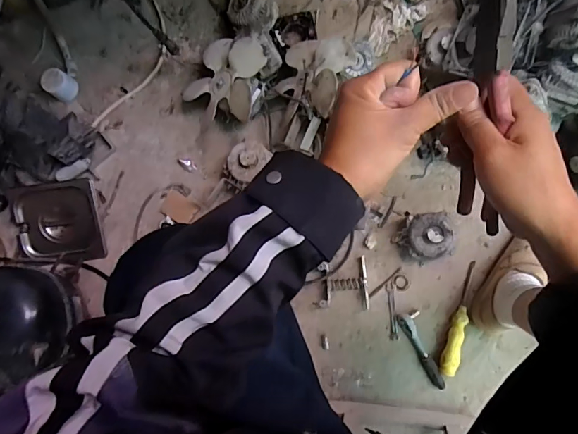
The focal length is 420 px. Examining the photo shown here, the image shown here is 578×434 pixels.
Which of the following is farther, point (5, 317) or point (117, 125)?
point (117, 125)

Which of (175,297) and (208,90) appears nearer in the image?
(175,297)

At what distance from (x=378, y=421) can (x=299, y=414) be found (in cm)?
41.8

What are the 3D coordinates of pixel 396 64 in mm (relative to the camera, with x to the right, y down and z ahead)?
(75, -106, 289)

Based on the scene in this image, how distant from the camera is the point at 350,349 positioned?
2.484ft

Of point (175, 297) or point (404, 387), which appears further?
point (404, 387)

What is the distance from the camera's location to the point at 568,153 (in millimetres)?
776

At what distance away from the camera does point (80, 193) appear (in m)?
0.78

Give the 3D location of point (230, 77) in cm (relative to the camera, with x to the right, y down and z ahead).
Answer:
(-10.3, -24.8, 73.7)

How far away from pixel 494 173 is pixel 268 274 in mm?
172

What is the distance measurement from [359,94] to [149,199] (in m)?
0.61

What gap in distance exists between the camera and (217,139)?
0.82 meters

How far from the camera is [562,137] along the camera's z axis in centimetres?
76.9

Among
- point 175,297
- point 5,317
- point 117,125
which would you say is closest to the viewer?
point 175,297

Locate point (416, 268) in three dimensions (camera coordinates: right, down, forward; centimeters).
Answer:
(23.7, 9.6, 77.2)

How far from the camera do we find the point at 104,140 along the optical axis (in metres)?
0.82

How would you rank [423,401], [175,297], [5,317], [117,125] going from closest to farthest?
[175,297] < [5,317] < [423,401] < [117,125]

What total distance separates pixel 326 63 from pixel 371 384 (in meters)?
0.57

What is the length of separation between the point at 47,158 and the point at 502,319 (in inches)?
34.45

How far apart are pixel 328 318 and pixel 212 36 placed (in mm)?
601

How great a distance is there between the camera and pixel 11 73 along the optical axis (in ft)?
2.79

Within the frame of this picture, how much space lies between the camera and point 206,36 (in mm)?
833

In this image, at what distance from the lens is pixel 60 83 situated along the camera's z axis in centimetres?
80.9
